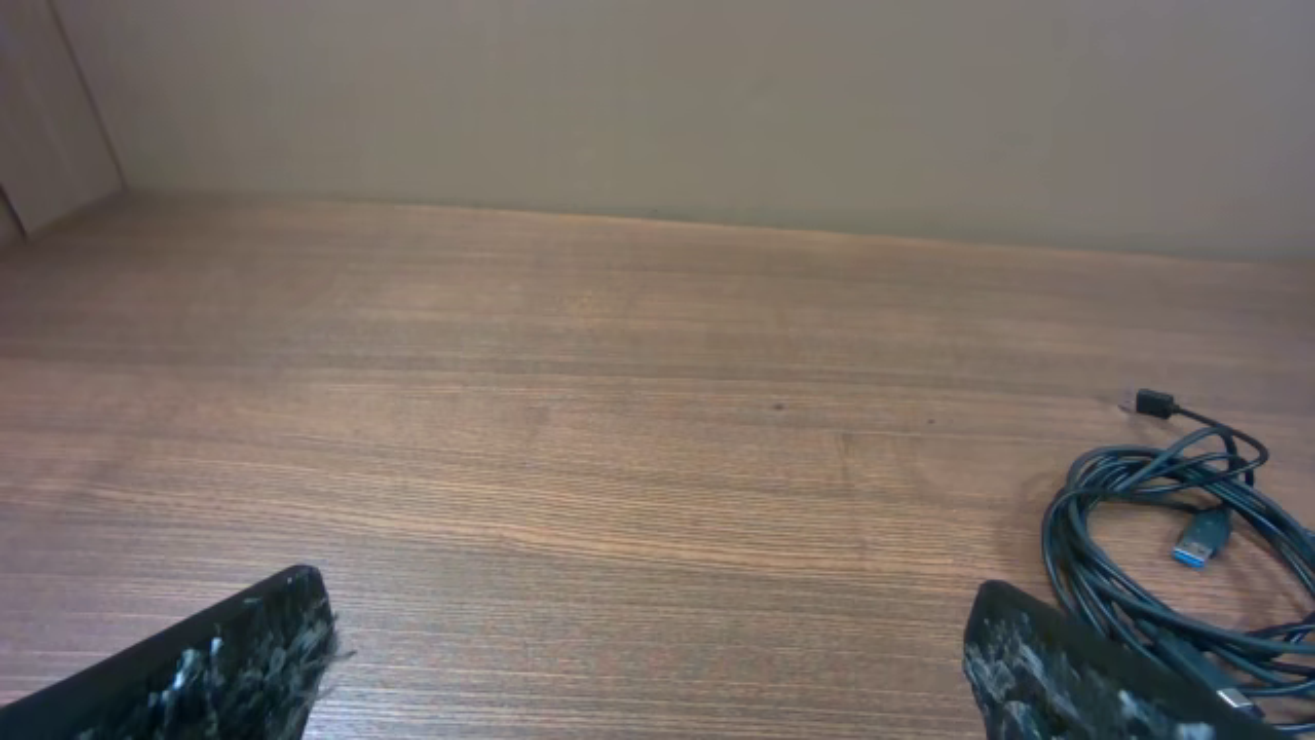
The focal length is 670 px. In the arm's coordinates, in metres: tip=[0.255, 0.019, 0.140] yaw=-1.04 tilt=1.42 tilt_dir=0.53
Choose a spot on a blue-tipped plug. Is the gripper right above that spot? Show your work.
Blue-tipped plug: pixel (1196, 545)
Where the gripper would land: below the image
Offset right in the image: about 0.251 m
Offset up in the image: about 0.145 m
Image right, in the arm's axes = (cos(yaw), sin(yaw)) = (cos(-1.04), sin(-1.04)) = (0.506, -0.862)
Image up, in the arm's axes = (-sin(yaw), cos(yaw)) = (0.862, 0.506)
Move = offset right * image right + offset up * image up = 0.251 * (0.506, -0.862) + 0.145 * (0.862, 0.506) = (0.252, -0.143) m
Target = tip + move = (0.255, 0.019) + (0.252, -0.143) = (0.507, -0.124) m
Distance to move = sqrt(0.252^2 + (-0.143)^2) = 0.290 m
Lined up (within 0.02 m)? 0.290 >= 0.02, so no
